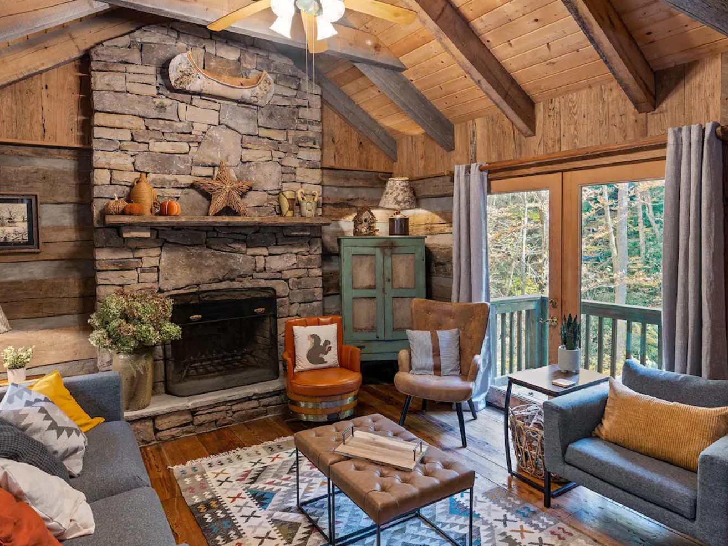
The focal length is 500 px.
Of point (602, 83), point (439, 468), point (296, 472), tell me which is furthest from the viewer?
point (602, 83)

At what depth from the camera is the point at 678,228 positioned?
119 inches

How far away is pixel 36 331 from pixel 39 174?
116 centimetres

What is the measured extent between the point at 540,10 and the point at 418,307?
7.61 ft

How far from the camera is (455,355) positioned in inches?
156

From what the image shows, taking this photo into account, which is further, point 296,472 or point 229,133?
point 229,133

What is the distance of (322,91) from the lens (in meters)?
4.82

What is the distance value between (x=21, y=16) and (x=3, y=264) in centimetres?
173

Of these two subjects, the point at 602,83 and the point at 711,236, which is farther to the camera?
the point at 602,83

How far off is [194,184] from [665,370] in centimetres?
355

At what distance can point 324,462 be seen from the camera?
2416mm

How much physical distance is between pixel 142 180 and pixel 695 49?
3.67m

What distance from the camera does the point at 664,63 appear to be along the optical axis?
311cm

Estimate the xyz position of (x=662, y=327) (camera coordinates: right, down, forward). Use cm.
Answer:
(185, 34, 316)

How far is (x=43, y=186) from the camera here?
11.8 feet

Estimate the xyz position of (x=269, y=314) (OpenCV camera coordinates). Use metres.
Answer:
(-0.83, 0.37, 4.34)

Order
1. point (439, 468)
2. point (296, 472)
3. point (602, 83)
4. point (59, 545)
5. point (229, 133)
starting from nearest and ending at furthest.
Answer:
point (59, 545) < point (439, 468) < point (296, 472) < point (602, 83) < point (229, 133)

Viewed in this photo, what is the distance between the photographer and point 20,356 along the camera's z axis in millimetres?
3067

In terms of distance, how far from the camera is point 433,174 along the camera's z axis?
4868mm

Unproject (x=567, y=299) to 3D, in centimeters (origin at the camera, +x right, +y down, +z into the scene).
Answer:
(154, 20, 382)

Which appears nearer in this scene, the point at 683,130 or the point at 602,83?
the point at 683,130

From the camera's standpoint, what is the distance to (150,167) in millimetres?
3775

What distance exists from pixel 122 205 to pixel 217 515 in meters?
2.20
